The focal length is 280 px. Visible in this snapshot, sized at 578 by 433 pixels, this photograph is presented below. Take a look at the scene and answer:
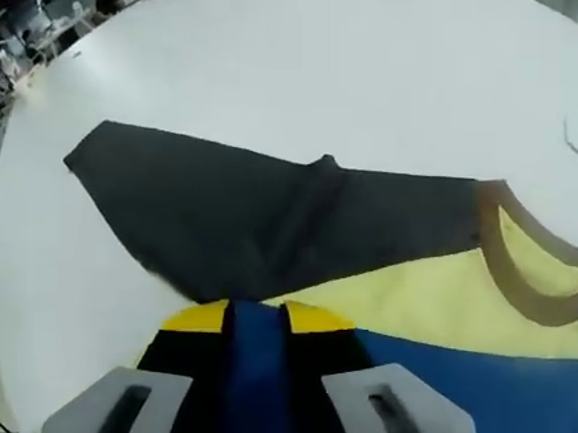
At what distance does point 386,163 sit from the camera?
19.3 cm

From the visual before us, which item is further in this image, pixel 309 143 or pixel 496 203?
pixel 309 143

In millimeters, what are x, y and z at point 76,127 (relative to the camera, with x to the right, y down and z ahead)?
(-335, -133, 334)

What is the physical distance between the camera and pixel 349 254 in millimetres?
162

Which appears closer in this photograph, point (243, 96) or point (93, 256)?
point (93, 256)

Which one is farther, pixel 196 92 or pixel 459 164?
pixel 196 92

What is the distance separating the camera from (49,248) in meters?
0.217

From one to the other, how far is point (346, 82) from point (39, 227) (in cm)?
38.5

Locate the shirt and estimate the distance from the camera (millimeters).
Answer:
(462, 301), 133 millimeters

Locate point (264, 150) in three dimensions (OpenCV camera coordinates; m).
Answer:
(-0.020, -0.053, 0.222)

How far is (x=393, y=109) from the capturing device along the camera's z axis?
0.717ft

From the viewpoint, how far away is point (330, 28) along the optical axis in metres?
0.313

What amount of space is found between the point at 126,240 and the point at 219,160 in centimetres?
10.3

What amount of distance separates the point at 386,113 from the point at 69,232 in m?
0.324

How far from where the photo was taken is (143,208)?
0.698 ft

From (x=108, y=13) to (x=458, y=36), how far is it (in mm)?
5617

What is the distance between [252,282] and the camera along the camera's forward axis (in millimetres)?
163

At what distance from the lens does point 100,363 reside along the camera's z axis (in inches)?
5.98
